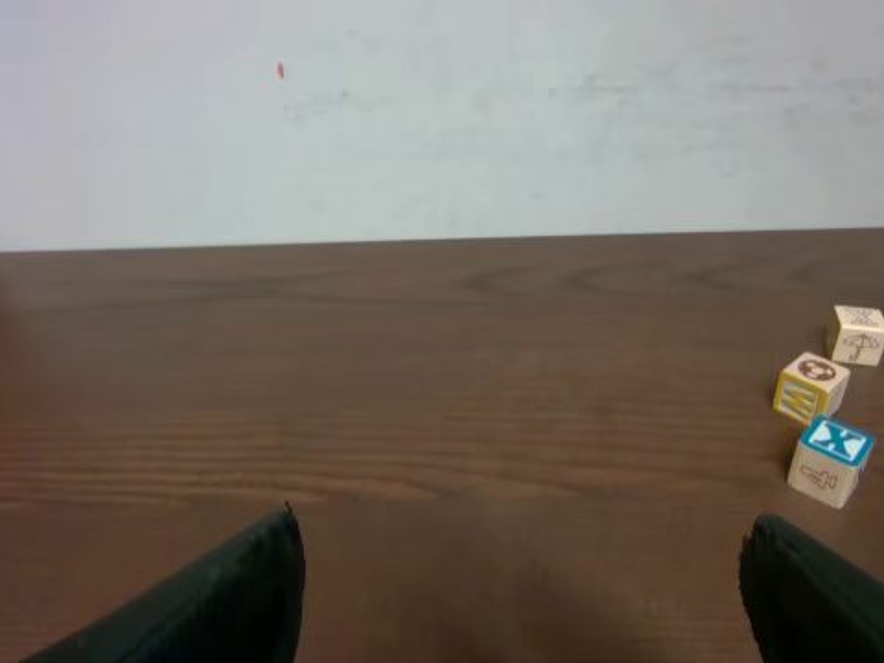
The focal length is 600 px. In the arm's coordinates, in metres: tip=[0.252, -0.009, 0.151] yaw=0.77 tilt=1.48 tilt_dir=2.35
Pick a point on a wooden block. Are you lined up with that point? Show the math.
Wooden block: pixel (811, 383)
Where the gripper would land, going straight down: below the image
Offset right in the image ≈ 0.164 m
Offset up in the image ≈ 0.217 m
Image right, in the arm's axes = (cos(yaw), sin(yaw)) = (cos(0.77), sin(0.77)) = (0.718, 0.696)
Image up, in the arm's axes = (-sin(yaw), cos(yaw)) = (-0.696, 0.718)
Move = offset right * image right + offset up * image up = 0.164 * (0.718, 0.696) + 0.217 * (-0.696, 0.718) = (-0.033, 0.270) m
Goal = tip + move = (0.252, -0.009) + (-0.033, 0.270) = (0.219, 0.261) m
Distance to move = sqrt((-0.033)^2 + 0.270^2) = 0.272 m
Lined up (within 0.02 m)? 0.272 >= 0.02, so no
